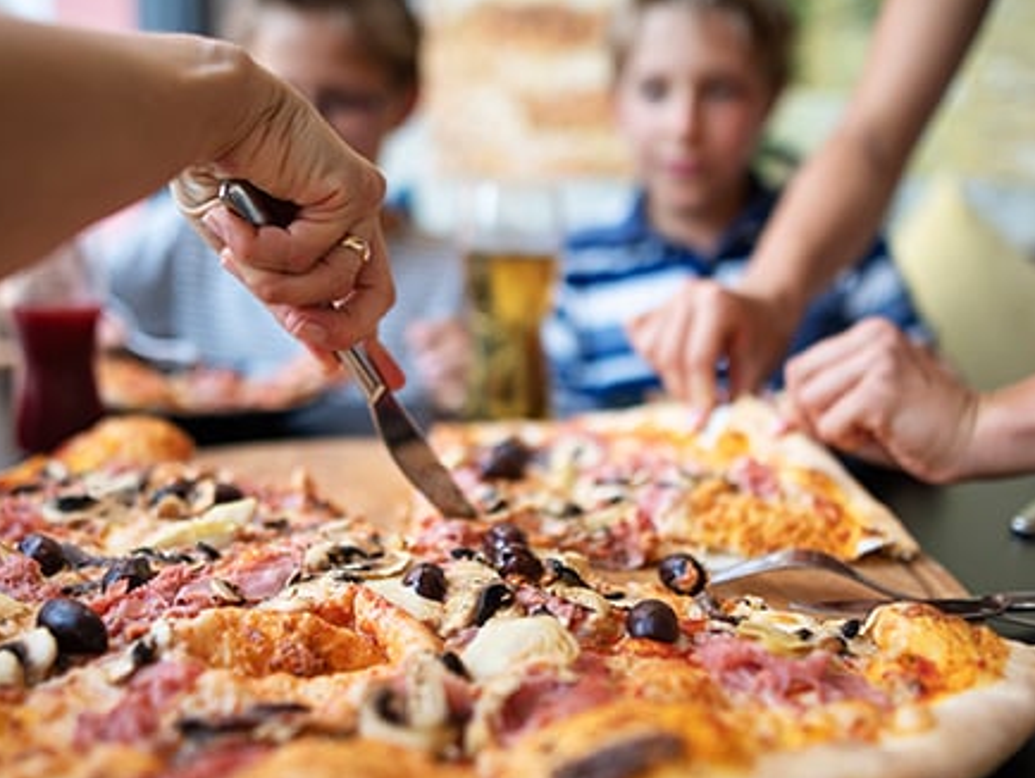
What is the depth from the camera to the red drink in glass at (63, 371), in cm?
65.8
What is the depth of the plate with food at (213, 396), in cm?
73.7
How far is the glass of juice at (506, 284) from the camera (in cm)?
80.8
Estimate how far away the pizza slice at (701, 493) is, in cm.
56.8
